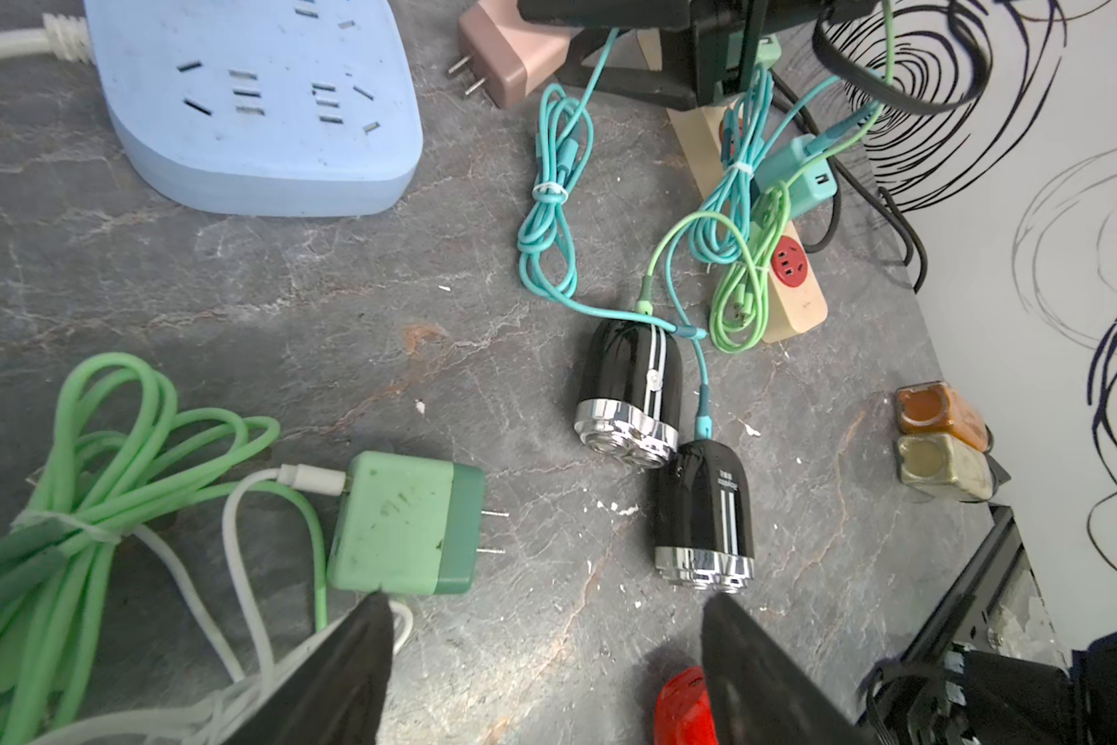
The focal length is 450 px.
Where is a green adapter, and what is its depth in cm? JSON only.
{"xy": [405, 534], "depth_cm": 14.7}
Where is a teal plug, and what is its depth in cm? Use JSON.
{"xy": [809, 180], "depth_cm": 27.6}
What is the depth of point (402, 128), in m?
0.18
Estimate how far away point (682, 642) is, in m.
0.23
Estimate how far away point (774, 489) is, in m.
0.31
